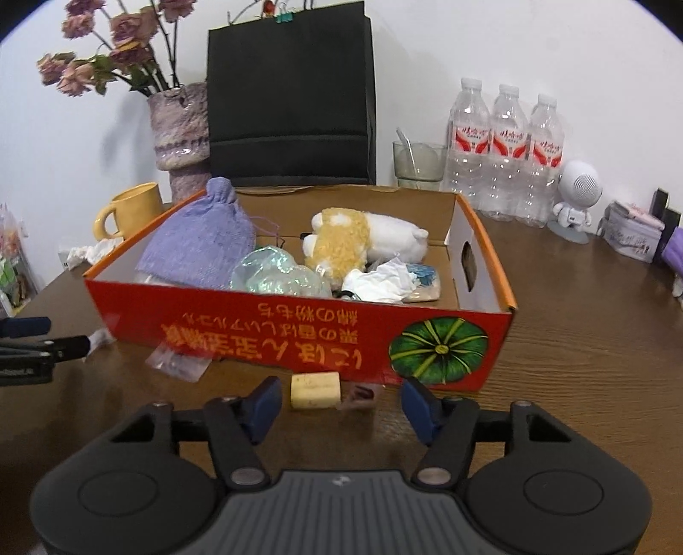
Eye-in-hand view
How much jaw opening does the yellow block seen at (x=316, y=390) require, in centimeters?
roughly 3.1 centimeters
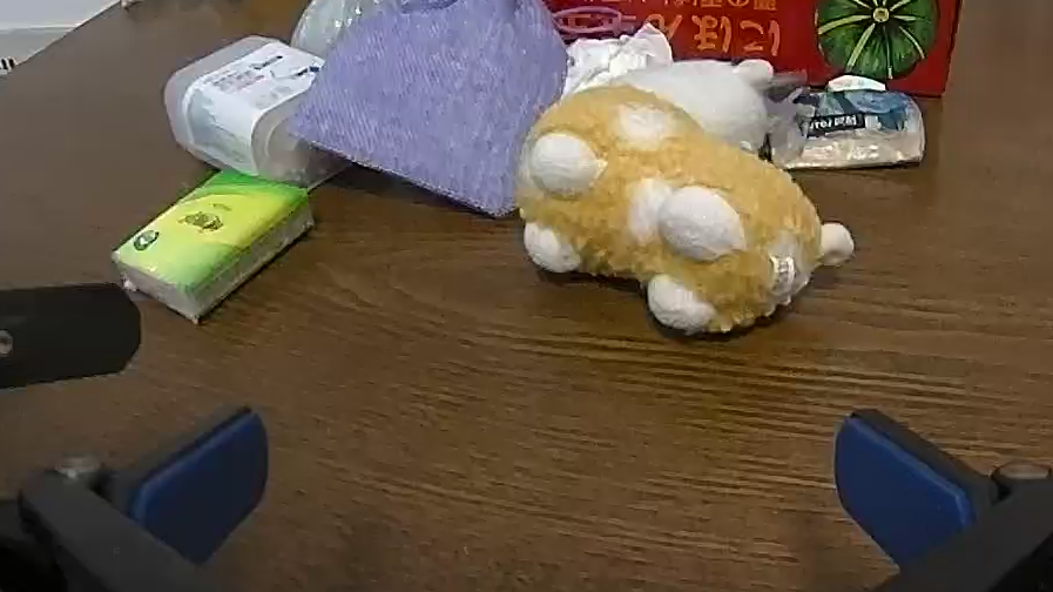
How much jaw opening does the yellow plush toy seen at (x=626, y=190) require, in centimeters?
roughly 5.1 centimeters
